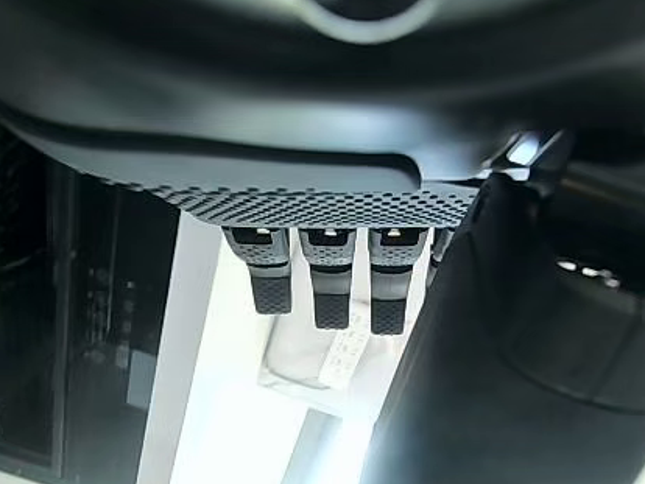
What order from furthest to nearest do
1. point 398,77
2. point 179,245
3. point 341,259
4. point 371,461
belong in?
point 179,245 → point 341,259 → point 371,461 → point 398,77

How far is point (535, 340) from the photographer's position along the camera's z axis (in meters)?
0.059

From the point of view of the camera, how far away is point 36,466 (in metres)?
0.623

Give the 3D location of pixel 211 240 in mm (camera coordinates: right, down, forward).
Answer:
(-102, 0, 453)

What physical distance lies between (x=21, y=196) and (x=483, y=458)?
1.754 ft

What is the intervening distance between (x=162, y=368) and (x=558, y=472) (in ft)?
1.625

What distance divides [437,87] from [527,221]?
21 millimetres

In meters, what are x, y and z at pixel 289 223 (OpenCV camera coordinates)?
(-0.008, -0.004, 0.120)

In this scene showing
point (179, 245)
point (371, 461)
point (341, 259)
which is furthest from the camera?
point (179, 245)

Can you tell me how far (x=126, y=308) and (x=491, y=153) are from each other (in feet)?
1.688

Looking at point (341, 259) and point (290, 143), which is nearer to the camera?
point (290, 143)

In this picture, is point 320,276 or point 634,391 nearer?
point 634,391

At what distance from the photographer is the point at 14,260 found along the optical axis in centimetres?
52.0

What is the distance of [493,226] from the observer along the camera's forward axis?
0.214 feet

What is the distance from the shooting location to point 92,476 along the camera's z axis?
2.019ft

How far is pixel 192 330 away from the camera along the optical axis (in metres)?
0.487

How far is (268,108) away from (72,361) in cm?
58.6

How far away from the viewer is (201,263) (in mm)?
461

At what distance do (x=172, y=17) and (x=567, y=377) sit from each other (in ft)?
0.207

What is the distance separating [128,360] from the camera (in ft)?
1.761

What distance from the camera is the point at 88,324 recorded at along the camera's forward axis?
21.00 inches

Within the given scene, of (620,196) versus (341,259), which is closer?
(620,196)

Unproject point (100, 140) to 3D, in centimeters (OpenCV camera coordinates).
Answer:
(-2.9, -1.3, 6.8)
